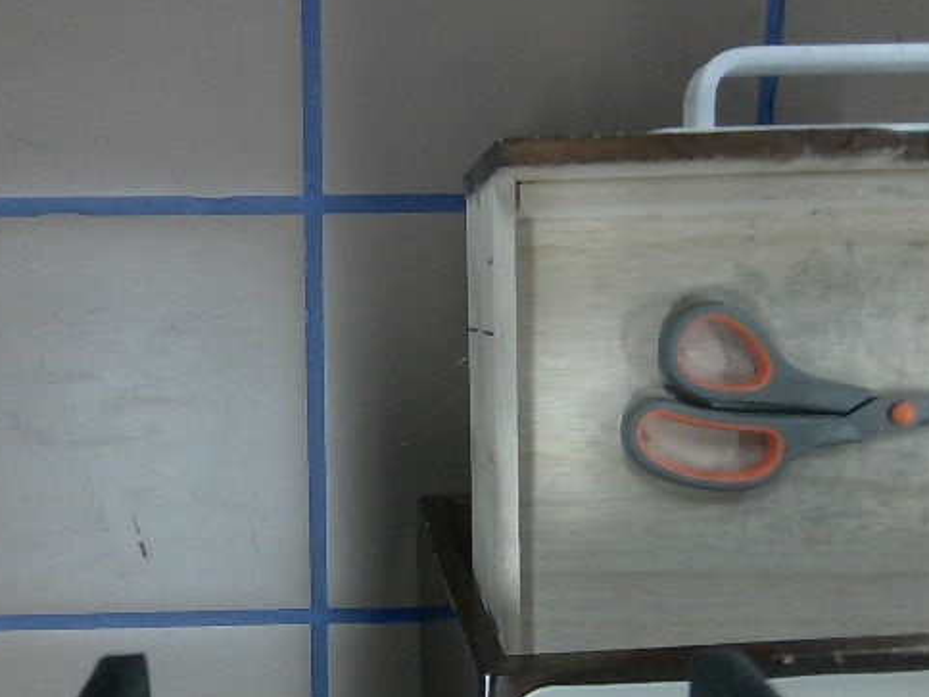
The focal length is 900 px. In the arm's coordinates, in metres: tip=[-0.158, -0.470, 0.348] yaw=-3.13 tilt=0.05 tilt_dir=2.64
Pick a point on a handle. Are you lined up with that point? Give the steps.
Handle: at (912, 56)
Where the gripper would land: (363, 372)
Error right in the picture: about 0.205 m
Error up in the picture: about 0.136 m
Picture right, in the arm's axes = (cos(yaw), sin(yaw)) = (cos(-3.13), sin(-3.13)) = (-1.000, -0.012)
Picture up, in the arm's axes = (-sin(yaw), cos(yaw)) = (0.012, -1.000)
Move = error right * picture right + error up * picture up = 0.205 * (-1.000, -0.012) + 0.136 * (0.012, -1.000) = (-0.203, -0.138) m
Goal = tip + move = (-0.158, -0.470) + (-0.203, -0.138) = (-0.361, -0.608) m
Distance to move = sqrt((-0.203)^2 + (-0.138)^2) = 0.245 m
Lined up (within 0.02 m)? 0.245 >= 0.02, so no
